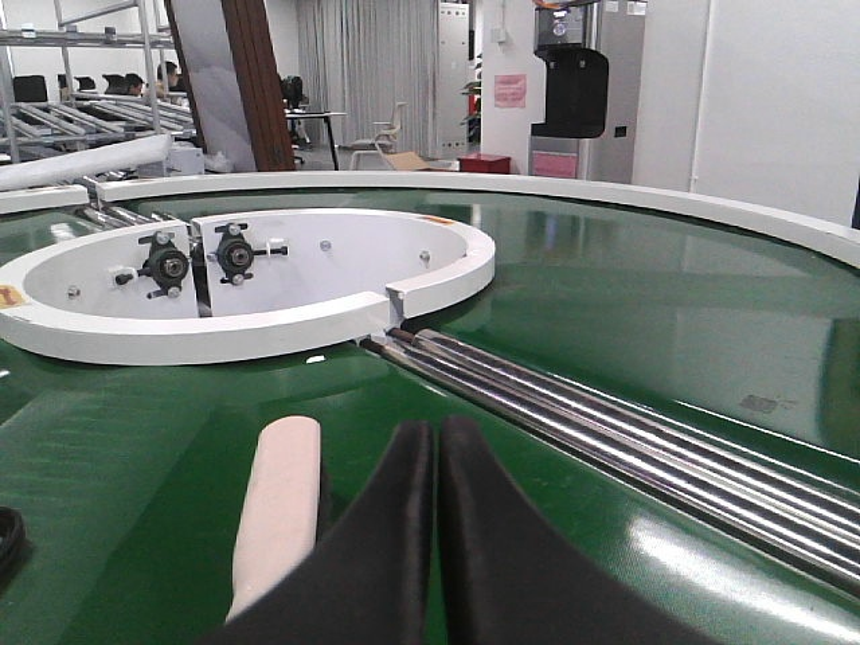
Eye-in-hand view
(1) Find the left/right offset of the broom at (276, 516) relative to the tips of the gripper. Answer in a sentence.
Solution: The side offset from the fingertips to the broom at (276, 516) works out to 73 millimetres to the left.
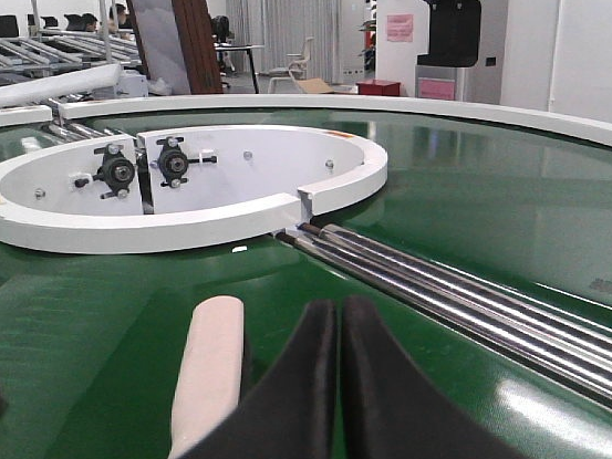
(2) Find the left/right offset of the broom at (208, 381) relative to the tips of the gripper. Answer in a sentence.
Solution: The side offset from the fingertips to the broom at (208, 381) works out to 71 millimetres to the left.
